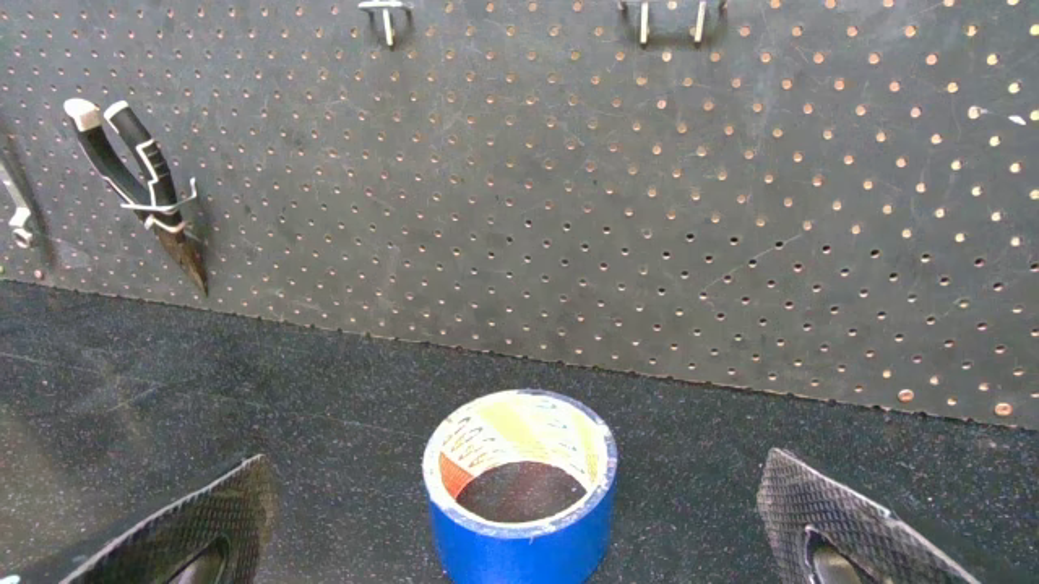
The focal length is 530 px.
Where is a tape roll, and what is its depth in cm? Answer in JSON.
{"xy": [521, 429], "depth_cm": 28.8}
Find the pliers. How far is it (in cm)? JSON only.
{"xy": [150, 200], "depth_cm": 39.8}
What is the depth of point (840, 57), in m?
0.263
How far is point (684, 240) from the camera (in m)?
0.326
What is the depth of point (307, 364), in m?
0.395
